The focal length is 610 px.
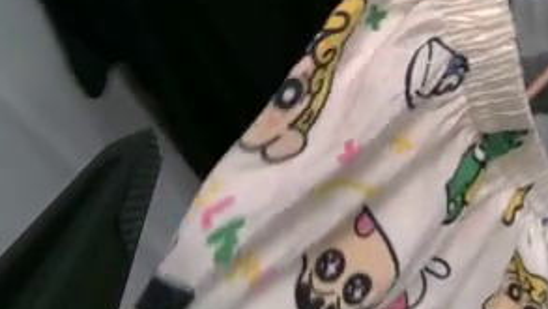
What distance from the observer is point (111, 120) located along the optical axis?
952mm

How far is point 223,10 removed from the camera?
0.68 m

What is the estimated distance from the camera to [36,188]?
0.89m

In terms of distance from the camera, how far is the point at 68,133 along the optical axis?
0.91m

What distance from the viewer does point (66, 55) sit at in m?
0.80

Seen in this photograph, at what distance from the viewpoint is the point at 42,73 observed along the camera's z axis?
2.833ft
